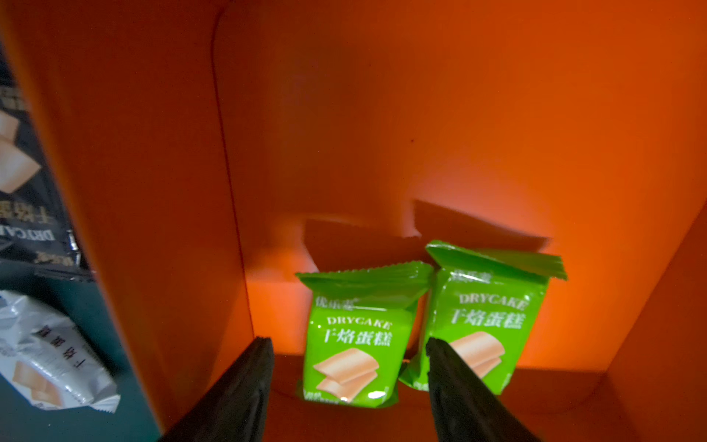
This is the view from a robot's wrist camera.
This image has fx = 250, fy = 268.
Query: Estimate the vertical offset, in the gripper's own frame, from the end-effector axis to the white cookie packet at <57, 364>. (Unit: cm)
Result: down 3.1
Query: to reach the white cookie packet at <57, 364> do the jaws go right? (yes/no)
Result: no
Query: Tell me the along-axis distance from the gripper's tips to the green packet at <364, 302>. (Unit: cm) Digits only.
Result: 1.3
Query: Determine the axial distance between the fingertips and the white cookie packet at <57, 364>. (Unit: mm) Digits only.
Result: 18
